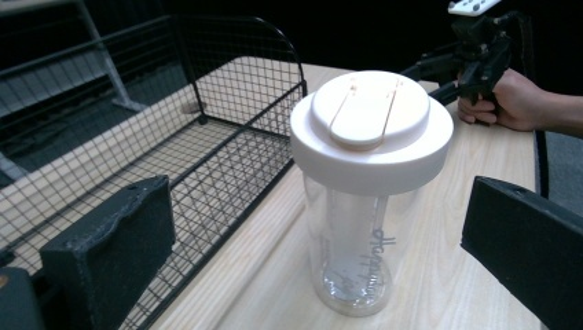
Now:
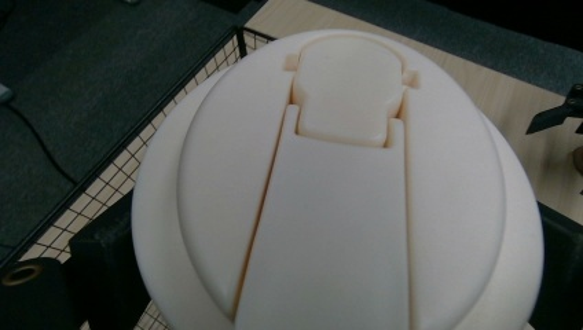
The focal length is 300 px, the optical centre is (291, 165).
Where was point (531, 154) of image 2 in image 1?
hidden
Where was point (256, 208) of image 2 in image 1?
out of view
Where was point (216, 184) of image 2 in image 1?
out of view
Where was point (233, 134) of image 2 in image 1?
out of view
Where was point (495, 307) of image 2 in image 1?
out of view
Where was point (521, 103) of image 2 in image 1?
hidden
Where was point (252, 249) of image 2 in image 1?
out of view
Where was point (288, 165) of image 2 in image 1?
out of view
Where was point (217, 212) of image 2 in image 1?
out of view
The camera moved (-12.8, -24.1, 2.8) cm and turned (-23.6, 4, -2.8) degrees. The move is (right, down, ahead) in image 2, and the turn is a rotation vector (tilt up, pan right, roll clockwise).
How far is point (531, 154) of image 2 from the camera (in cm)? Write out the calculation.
In image 1: hidden, so can't triangulate
Depth by eye ≈ 38.4 cm
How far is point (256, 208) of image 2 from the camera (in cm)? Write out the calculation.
In image 1: out of view, so can't triangulate
Depth by eye ≈ 5.7 cm
